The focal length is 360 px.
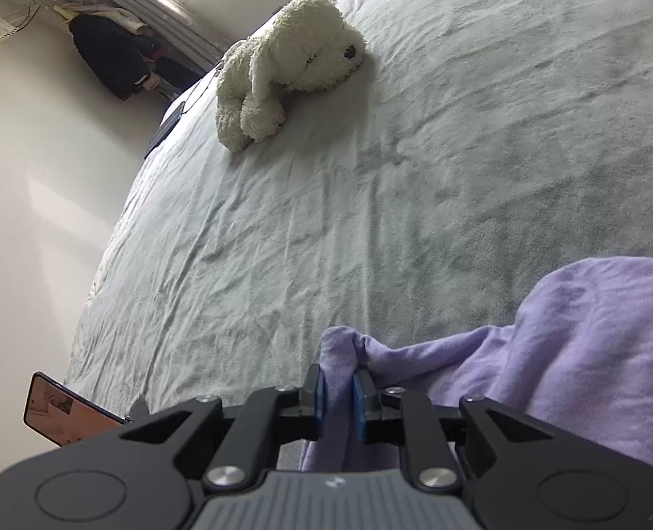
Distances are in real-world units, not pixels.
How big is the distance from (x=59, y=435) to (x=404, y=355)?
40.8 cm

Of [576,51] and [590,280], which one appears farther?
[576,51]

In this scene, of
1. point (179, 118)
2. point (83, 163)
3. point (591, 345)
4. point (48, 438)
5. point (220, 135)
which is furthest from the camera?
point (83, 163)

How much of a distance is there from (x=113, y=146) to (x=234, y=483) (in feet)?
7.773

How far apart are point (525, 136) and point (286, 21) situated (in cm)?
32.2

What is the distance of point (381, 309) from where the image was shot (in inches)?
8.41

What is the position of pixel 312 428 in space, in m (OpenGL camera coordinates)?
(-0.004, -0.045, -0.092)

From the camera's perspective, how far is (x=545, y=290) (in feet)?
0.405

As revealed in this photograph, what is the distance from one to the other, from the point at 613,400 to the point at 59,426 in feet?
1.563

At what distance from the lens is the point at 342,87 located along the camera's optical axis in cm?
40.0

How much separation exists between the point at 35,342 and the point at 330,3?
168.1 cm

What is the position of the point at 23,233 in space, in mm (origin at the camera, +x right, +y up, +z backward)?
(-1465, 177, -1284)

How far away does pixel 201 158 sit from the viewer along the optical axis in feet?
2.225

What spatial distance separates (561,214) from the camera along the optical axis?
6.33 inches

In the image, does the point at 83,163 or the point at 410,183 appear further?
the point at 83,163

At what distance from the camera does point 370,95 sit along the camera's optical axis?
0.346m

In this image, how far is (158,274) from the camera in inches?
20.59

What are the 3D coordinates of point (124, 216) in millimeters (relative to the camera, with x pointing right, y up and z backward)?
(-686, 174, -1085)

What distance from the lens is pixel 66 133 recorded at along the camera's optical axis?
1612 mm

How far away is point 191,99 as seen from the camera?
4.204 ft

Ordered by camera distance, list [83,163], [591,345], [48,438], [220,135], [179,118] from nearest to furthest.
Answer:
[591,345] < [48,438] < [220,135] < [179,118] < [83,163]

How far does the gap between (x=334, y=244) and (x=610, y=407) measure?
0.716 feet

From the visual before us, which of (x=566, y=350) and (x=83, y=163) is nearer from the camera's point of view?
(x=566, y=350)
